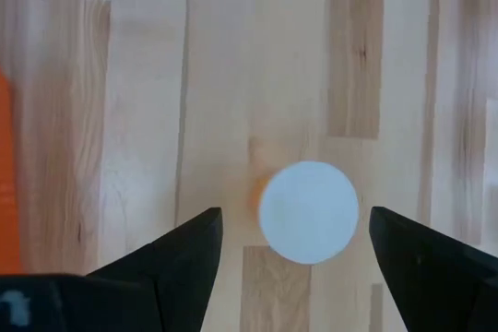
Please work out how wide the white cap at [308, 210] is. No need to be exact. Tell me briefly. Around 2 inches across.
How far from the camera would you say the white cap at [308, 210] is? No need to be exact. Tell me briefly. I'd estimate 5 inches.
